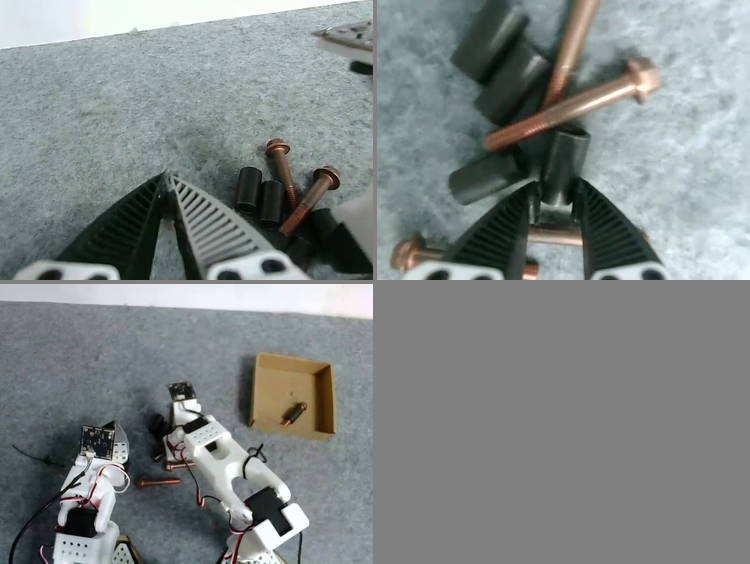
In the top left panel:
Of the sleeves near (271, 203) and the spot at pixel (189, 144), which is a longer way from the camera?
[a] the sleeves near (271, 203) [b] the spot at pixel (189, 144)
b
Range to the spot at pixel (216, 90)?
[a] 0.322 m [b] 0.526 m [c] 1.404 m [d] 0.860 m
a
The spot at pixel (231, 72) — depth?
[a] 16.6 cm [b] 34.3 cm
b
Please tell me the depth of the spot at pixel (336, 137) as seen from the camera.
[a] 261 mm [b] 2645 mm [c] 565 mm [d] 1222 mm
a
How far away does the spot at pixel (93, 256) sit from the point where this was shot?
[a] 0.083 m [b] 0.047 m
a
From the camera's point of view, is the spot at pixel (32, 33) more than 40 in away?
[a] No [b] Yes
a
